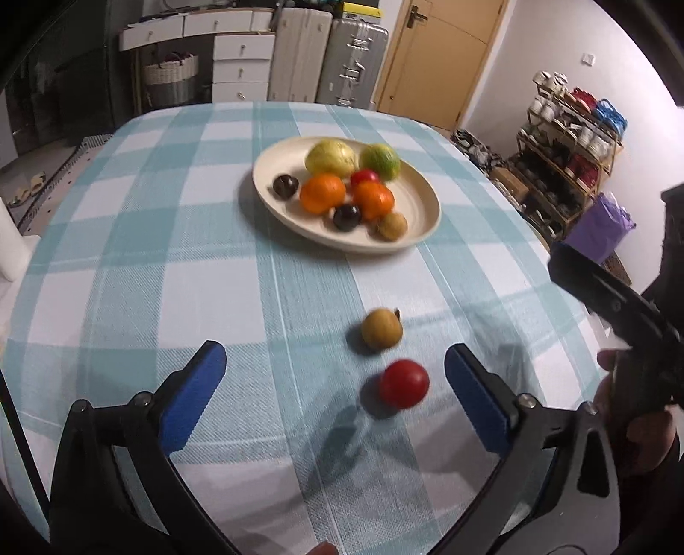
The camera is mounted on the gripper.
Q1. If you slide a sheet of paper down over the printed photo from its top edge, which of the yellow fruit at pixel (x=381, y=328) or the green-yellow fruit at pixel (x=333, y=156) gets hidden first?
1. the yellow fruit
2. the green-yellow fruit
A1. 2

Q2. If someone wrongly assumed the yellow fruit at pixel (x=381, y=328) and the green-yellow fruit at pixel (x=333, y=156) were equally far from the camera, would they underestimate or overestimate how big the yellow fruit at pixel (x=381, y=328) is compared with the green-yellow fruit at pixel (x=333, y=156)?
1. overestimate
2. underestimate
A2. 1

